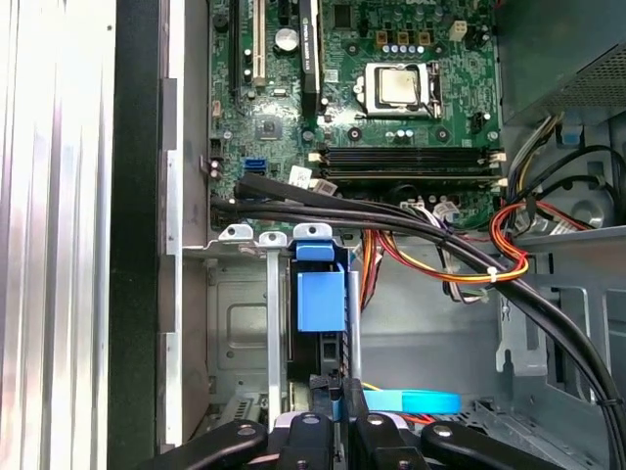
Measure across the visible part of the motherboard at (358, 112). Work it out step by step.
Real size ~ 24.6 cm
Edge pixels: (208, 112), (498, 112)
Size in pixels = 498 - 208 = 290 px
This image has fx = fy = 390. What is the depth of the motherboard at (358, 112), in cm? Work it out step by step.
Distance from the camera = focal length * real size / size in pixels = 390 * 24.6 / 290 = 33.1 cm
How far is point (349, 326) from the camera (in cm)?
18.2
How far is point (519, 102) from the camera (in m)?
0.315
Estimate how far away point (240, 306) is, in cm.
32.1
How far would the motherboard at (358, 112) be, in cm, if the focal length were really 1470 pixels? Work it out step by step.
Distance from the camera = focal length * real size / size in pixels = 1470 * 24.6 / 290 = 124.7 cm
